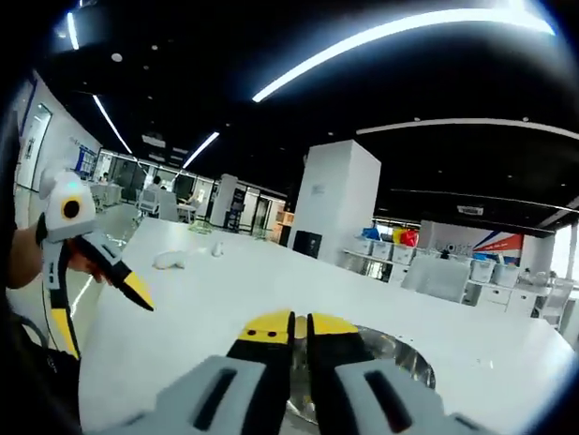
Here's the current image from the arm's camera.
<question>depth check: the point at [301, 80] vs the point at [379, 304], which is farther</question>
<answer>The point at [301, 80]</answer>
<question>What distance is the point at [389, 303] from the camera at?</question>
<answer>62.7cm</answer>
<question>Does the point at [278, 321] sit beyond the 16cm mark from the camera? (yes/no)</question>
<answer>No</answer>
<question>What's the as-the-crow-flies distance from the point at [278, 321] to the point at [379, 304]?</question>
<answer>66.5cm</answer>
